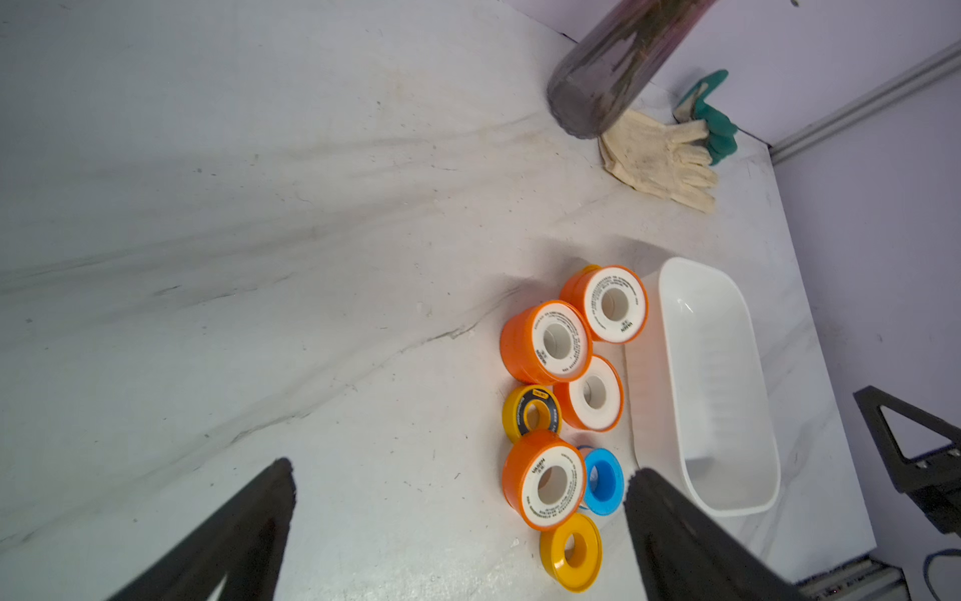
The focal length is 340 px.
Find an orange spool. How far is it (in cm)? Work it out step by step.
Location: (545, 339)
Endpoints: (502, 360), (587, 332)
Size in pixels = √((587 − 502)² + (360 − 332)²) = 89 px
True size ≈ 8.5 cm
Depth = focal length × true size ÷ size in pixels = 340 × 8.5 ÷ 89 = 32.5 cm
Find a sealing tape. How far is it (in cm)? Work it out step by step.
Location: (545, 472)
Endpoints: (514, 445), (575, 512)
Size in pixels = √((575 − 514)² + (512 − 445)²) = 91 px
True size ≈ 7.7 cm
Depth = focal length × true size ÷ size in pixels = 340 × 7.7 ÷ 91 = 28.8 cm
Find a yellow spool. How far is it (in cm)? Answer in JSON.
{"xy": [575, 568], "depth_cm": 29.4}
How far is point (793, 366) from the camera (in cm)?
56.1
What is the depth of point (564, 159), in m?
0.443
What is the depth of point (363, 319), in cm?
28.6
